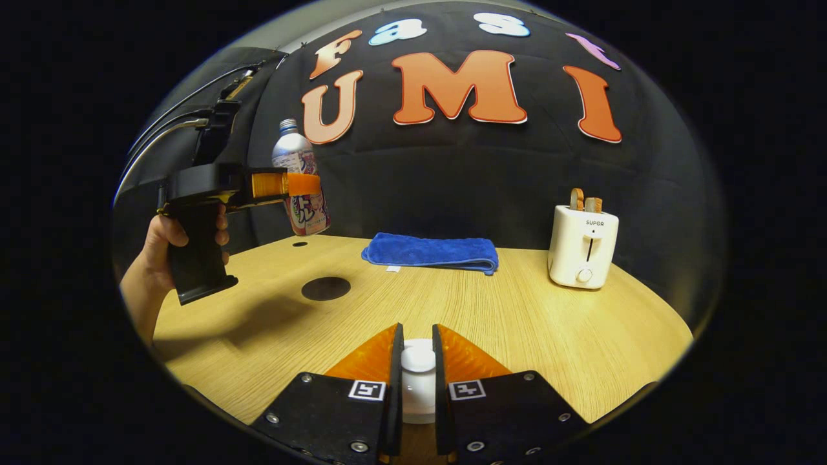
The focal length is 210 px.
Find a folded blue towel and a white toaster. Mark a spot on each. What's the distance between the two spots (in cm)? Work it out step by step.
Folded blue towel: pixel (431, 252), depth: about 52.3 cm
White toaster: pixel (582, 245), depth: about 27.8 cm
Difference across the image: about 25.9 cm
Depth difference = 52.3 - 27.8 = 24.5 cm
Straight-line distance = sqrt(difference across the image^2 + depth difference^2) = sqrt(25.9^2 + 24.5^2) = 35.7 cm
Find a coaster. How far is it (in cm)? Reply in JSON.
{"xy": [325, 289], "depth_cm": 36.5}
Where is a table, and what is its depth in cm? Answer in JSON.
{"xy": [530, 330], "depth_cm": 22.6}
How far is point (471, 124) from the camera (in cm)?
45.4
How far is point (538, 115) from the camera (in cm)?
37.4
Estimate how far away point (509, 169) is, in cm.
47.2
